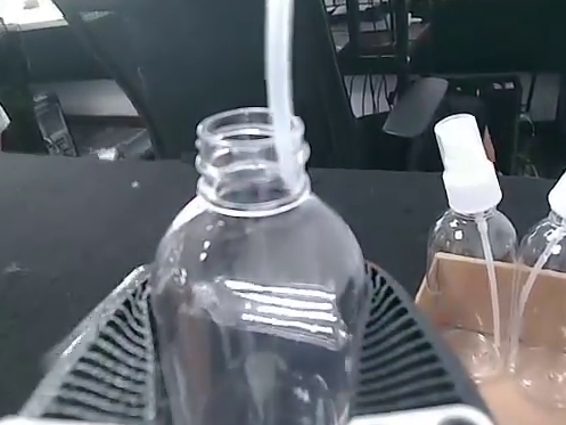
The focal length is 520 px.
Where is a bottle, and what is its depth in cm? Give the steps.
Pixel: (470, 229)
Opposite edges: (429, 245), (515, 250)
Size in the image = √((515 − 429)² + (250 − 245)²) = 86 px
Physical size ≈ 4.0 cm
Distance = focal length × physical size ÷ size in the image = 520 × 4.0 ÷ 86 = 24.2 cm
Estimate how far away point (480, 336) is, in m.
0.28
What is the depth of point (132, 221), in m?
0.46
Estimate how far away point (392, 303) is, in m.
0.11
